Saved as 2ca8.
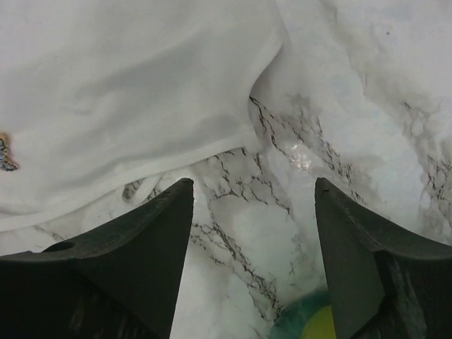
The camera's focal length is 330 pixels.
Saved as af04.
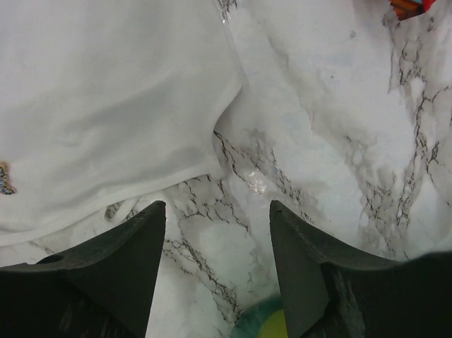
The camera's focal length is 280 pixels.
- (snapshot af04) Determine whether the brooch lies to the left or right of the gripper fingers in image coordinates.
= left
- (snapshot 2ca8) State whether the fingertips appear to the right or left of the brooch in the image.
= right
